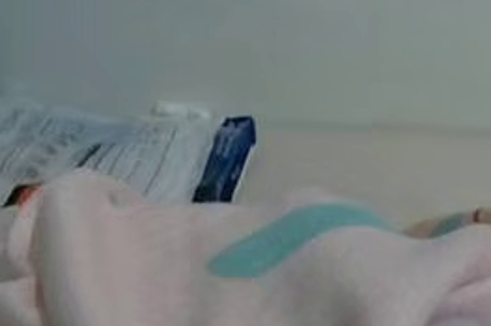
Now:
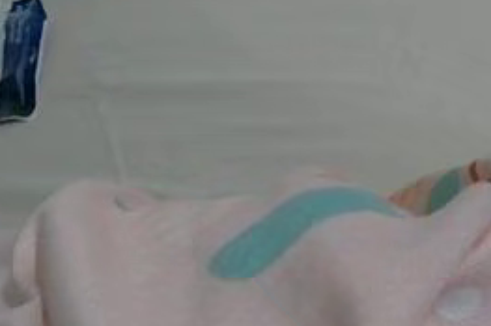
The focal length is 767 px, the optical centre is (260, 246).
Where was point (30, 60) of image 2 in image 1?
[232, 176]
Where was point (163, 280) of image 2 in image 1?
moved
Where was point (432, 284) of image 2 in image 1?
moved
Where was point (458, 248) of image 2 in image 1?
moved
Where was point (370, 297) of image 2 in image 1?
moved
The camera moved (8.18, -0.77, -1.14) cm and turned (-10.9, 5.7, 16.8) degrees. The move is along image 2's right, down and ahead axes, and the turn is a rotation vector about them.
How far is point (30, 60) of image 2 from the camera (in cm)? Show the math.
Same point in image 1: (232, 176)
Lens distortion: small
With the camera's turn undone = (232, 176) rotated by (10.9, -5.7, -16.8) degrees = (112, 48)
Parallax in x = 112 - 30 = 82 px
Pixels from centre = 112 - 260 = -148 px
Depth = (focal length * move right - pixels from centre * move ahead) / parallax = (767 * 8.18 - (-148) * (-1.14)) / 82 = (6274.06 - 168.72) / 82 = 6105.34 / 82 = 74.5 cm
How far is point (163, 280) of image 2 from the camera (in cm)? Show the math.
Same point in image 1: it moved, so can't triangulate
Estimated depth ≈ 11.2 cm
